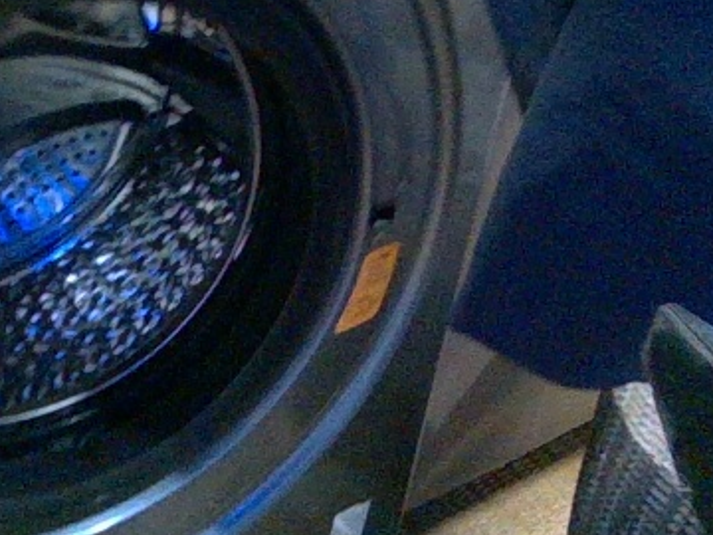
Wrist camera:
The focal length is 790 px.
<question>Point to an orange sticker.</question>
<answer>365,286</answer>
